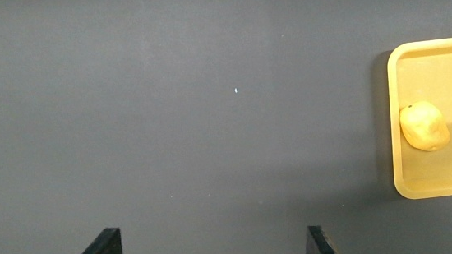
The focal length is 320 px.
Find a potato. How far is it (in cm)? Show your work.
Location: (424, 126)
Endpoints: (412, 105), (435, 149)
Size in the image = √((435 − 412)² + (149 − 105)²) = 50 px
True size ≈ 8.2 cm
Distance = focal length × true size / size in the image = 320 × 8.2 / 50 = 52.5 cm
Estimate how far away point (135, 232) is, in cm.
57.9
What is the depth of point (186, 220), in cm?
57.6
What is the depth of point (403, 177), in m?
0.550
